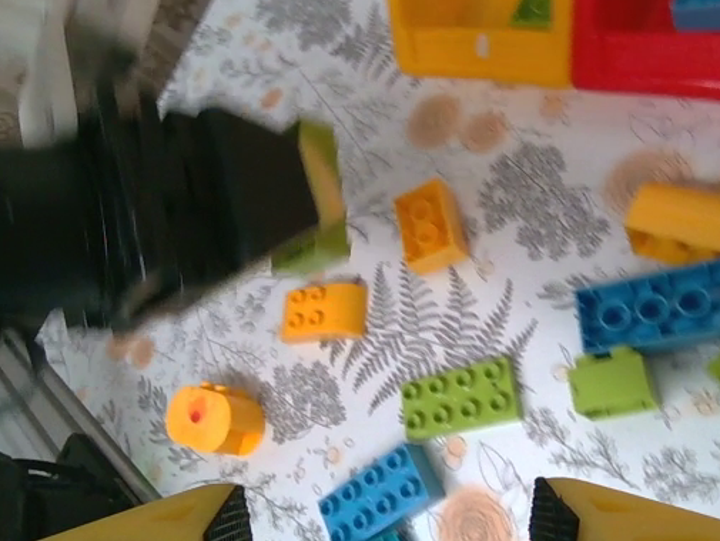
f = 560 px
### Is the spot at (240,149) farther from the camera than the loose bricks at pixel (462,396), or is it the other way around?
the loose bricks at pixel (462,396)

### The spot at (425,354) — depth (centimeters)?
31.7 cm

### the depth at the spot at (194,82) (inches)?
22.6 in

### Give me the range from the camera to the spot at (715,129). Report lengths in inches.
10.5 in

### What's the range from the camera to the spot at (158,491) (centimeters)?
40.6 cm

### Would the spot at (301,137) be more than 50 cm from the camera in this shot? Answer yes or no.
no

